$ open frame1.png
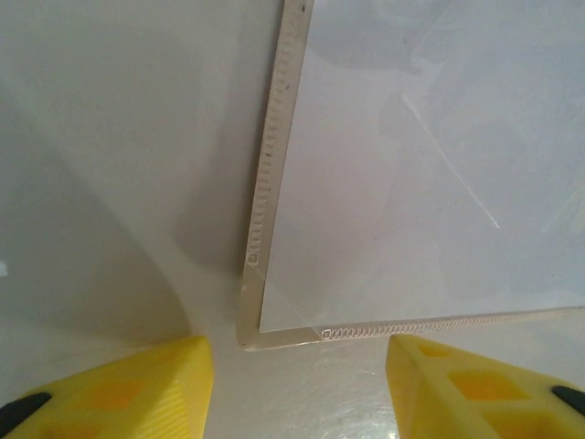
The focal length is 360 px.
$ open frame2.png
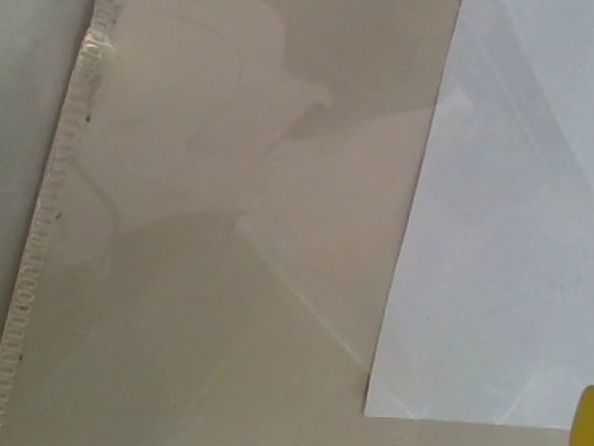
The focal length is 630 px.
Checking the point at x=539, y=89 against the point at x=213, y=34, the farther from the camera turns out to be the point at x=539, y=89.
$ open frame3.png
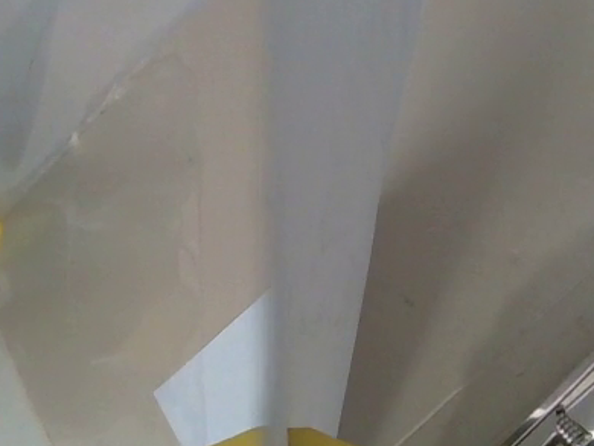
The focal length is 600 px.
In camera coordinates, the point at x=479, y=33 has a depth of 252mm.
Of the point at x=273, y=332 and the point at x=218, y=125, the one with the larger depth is the point at x=218, y=125.
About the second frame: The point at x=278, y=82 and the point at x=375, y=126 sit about 24mm from each other.
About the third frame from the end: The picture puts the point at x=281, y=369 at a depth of 108mm.
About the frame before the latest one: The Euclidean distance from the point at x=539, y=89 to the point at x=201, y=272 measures 92mm.
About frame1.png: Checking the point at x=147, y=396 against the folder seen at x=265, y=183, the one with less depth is the point at x=147, y=396.
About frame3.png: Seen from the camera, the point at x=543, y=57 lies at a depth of 236mm.
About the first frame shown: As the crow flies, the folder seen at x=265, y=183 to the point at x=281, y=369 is 58mm.
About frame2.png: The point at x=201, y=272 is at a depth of 113mm.
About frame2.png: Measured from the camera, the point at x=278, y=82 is 115mm away.
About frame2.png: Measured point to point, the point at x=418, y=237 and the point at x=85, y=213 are 71mm apart.
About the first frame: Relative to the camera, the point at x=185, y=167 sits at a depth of 78mm.
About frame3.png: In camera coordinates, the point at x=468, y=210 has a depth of 226mm.
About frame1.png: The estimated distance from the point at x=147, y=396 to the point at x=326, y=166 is 63mm.
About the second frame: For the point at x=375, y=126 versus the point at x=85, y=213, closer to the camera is the point at x=85, y=213.
